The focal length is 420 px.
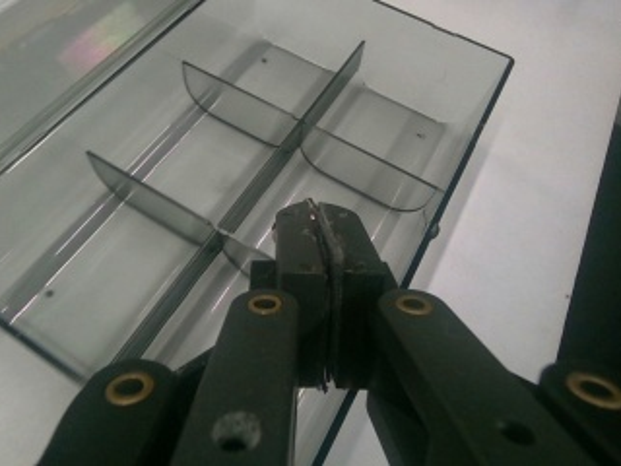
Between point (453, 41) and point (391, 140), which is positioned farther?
point (391, 140)

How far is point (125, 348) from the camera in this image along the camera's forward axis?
14.1cm

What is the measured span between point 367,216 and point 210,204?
67mm

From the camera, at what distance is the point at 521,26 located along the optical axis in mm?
263

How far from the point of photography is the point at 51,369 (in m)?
0.137

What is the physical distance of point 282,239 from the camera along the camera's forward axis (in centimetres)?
9.4

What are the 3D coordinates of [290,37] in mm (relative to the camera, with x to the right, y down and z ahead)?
(-12, -107, 231)

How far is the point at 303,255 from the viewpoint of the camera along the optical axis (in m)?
0.089

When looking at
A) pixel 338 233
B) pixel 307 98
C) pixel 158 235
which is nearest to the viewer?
pixel 338 233

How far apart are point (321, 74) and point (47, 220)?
5.81 inches

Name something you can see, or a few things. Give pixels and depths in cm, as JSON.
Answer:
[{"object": "box", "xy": [179, 146], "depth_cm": 18.6}]

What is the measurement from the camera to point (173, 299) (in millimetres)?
151

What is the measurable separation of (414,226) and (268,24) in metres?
0.142

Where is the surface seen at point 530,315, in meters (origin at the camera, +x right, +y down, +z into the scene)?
(0.086, 0.032, 0.174)

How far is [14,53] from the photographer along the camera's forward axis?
200 mm

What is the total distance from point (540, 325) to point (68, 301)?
180 millimetres

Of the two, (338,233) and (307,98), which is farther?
(307,98)

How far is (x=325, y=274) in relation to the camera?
8.5 cm
